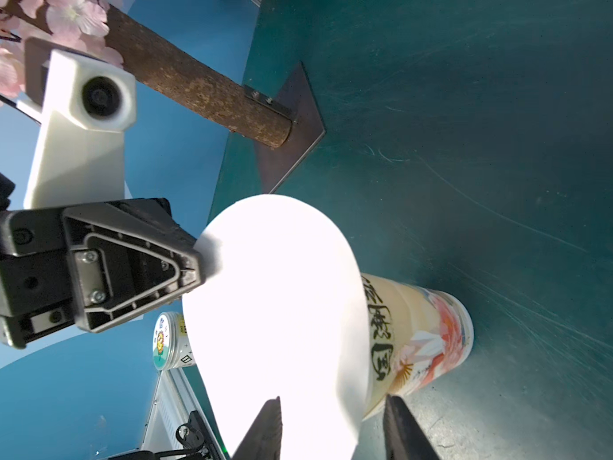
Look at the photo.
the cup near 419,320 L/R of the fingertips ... right
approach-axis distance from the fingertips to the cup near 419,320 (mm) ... 65
